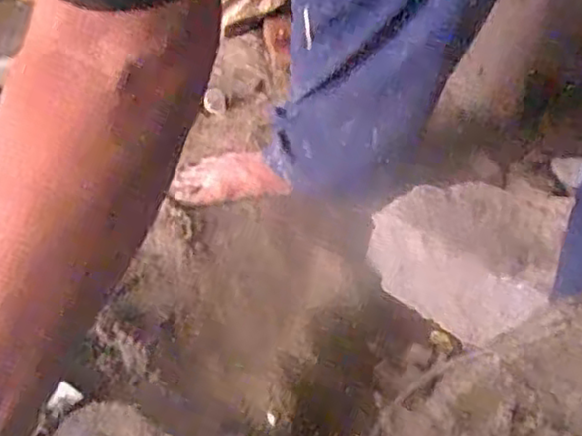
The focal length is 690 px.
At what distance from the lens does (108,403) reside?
56.1cm

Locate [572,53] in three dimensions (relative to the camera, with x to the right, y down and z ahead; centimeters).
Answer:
(39.9, -23.4, 99.7)

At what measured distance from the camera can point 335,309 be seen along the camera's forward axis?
2.311ft

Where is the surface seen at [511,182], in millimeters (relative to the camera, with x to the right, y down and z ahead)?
(317, -51, 1009)

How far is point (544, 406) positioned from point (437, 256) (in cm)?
30.5

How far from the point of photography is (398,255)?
0.711 m

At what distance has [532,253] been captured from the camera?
658 mm

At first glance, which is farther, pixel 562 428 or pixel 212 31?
pixel 562 428

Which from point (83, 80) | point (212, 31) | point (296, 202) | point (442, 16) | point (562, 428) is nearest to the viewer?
point (83, 80)

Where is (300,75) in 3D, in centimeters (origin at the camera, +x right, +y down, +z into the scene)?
(1.2, -16.8, 81.3)

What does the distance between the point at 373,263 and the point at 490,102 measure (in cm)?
43.8

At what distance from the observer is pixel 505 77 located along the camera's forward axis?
3.427 ft

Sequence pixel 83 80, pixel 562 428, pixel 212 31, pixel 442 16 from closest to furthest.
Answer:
pixel 83 80 → pixel 212 31 → pixel 562 428 → pixel 442 16

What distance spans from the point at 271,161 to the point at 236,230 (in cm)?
9.9

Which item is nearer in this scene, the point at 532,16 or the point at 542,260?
the point at 542,260

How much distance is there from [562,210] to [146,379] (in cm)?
43.7

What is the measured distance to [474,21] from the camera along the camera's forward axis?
2.390ft

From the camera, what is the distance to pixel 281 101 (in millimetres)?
864

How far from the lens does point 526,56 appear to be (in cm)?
103.0

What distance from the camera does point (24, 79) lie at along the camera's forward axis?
314mm

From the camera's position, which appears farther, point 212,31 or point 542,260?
point 542,260

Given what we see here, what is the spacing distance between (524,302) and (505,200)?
13.3cm

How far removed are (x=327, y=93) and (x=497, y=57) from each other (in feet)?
1.230
